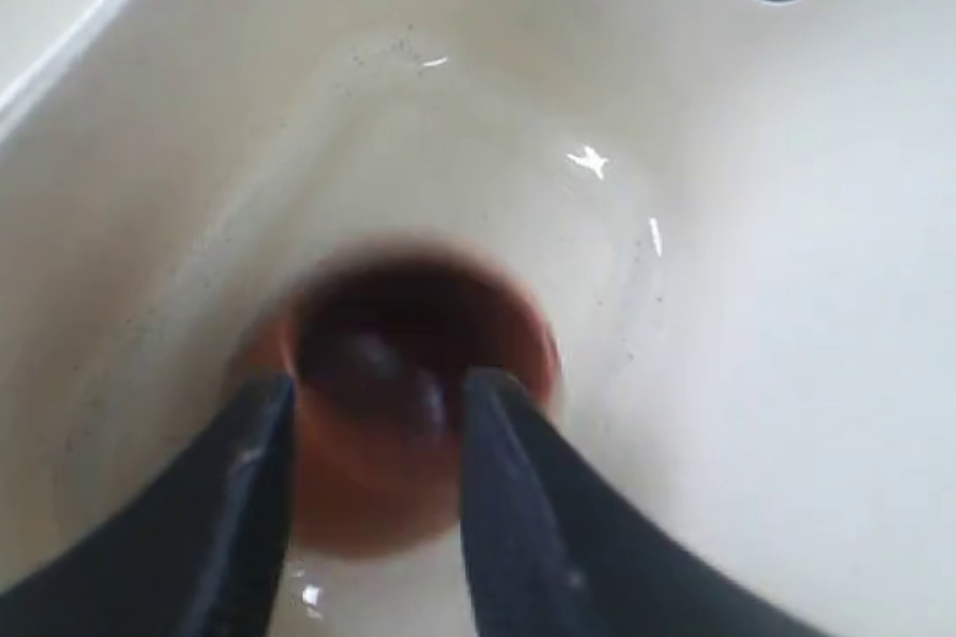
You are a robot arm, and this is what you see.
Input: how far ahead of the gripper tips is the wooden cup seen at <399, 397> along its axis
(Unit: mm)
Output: 134
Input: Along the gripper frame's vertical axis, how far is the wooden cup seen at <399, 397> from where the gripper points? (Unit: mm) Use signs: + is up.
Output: -82
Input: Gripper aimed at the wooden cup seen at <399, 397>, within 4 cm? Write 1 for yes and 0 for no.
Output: 0
